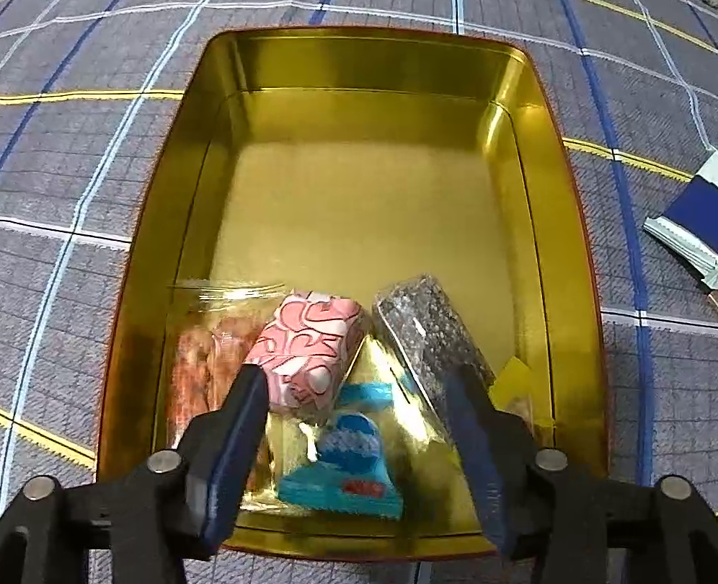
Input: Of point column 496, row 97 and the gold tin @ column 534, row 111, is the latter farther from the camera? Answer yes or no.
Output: No
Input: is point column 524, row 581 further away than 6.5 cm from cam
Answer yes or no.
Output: Yes
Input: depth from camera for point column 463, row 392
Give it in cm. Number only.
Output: 10.1
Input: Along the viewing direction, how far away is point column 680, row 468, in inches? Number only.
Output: 6.6
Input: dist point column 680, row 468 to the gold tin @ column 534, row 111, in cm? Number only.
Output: 19.9
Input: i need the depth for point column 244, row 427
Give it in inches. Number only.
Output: 3.6
